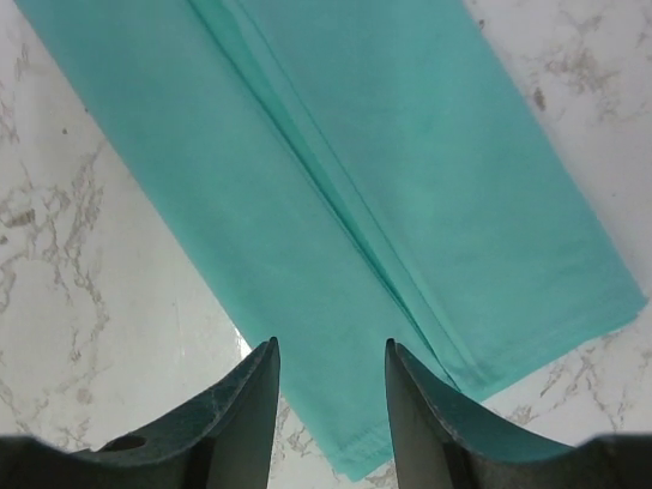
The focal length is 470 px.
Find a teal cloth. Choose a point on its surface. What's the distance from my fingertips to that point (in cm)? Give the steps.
Where the fingertips would meet: at (329, 354), depth ≈ 14.9 cm
Teal cloth: at (342, 156), depth ≈ 29.5 cm
Ahead = object depth - fingertip depth = 29.5 - 14.9 = 14.6 cm
Right of the fingertips ≈ 0.6 cm
Down from the fingertips ≈ -10.4 cm
Straight-line distance = √(ahead² + right² + down²) = √(14.6² + 0.6² + (-10.4)²) = 17.9 cm
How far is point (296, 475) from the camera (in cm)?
33.0
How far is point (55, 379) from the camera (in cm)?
34.4
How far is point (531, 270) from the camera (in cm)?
28.9
